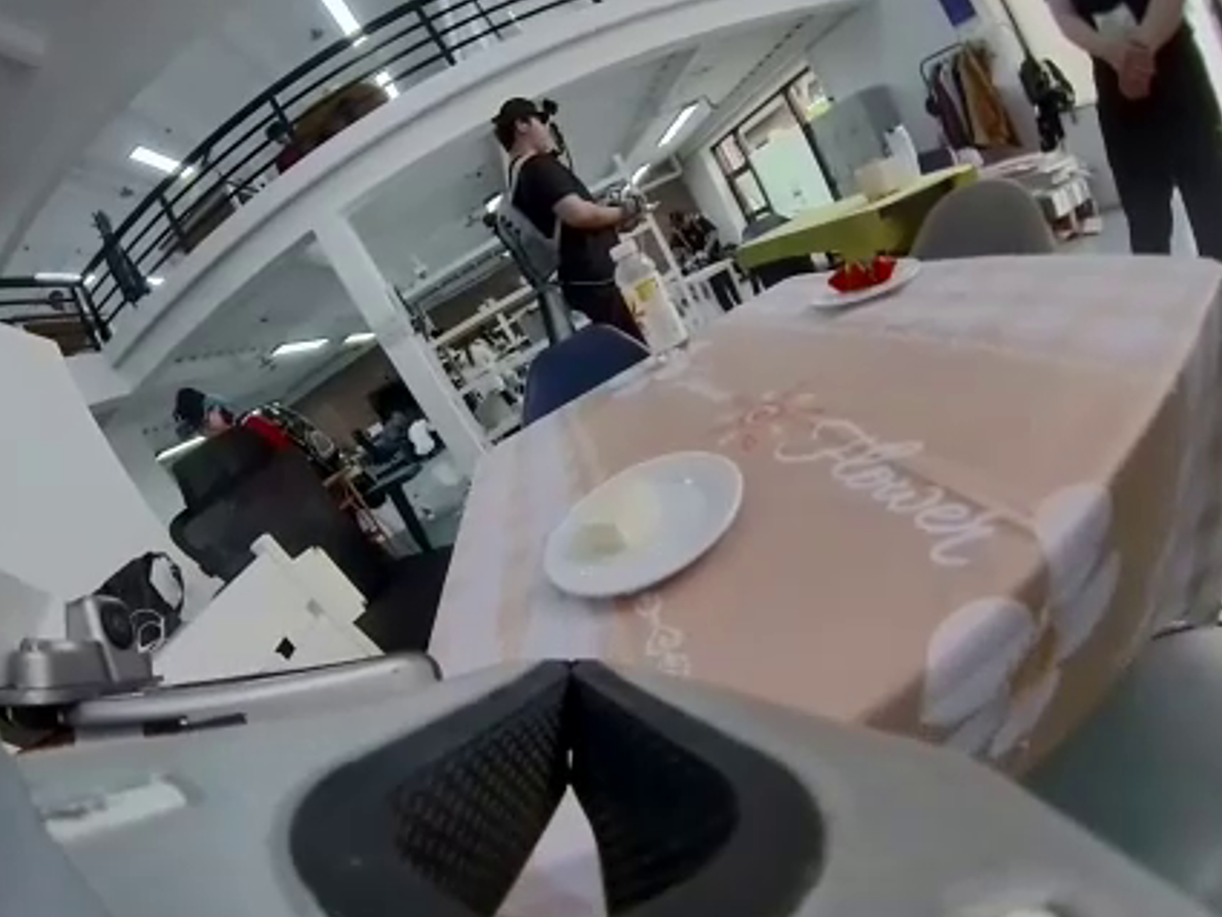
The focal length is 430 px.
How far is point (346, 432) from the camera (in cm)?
470.0
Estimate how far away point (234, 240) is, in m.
2.490
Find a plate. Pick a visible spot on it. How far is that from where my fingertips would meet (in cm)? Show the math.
Where the fingertips would meet: at (546, 643), depth ~ 10.7 cm
Plate: at (688, 498), depth ~ 30.4 cm
Ahead = object depth - fingertip depth = 30.4 - 10.7 = 19.7 cm
Right of the fingertips ~ 9.0 cm
Down from the fingertips ~ -1.0 cm
Distance = sqrt(ahead**2 + right**2 + down**2) = sqrt(19.7**2 + 9.0**2 + (-1.0)**2) = 21.7 cm
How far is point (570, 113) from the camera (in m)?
3.204
